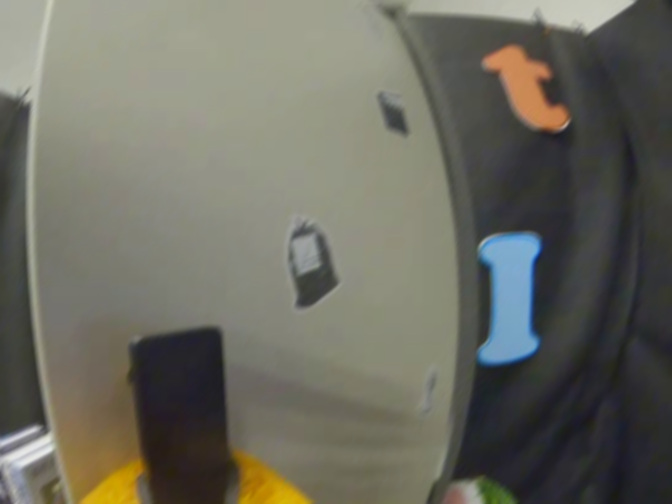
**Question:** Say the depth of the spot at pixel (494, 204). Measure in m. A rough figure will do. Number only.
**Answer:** 0.85

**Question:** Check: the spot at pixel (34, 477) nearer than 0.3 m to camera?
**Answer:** No.

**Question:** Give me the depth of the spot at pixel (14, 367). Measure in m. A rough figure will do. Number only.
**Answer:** 0.71

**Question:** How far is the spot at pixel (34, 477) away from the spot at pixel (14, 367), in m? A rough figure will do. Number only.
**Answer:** 0.43

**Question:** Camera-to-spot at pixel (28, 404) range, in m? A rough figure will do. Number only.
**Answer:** 0.73

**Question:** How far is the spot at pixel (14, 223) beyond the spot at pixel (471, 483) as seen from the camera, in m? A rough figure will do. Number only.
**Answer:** 0.10

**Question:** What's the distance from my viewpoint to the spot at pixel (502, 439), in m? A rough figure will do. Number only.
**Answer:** 0.87

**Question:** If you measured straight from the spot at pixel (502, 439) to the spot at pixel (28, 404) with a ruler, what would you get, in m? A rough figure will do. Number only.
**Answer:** 1.23

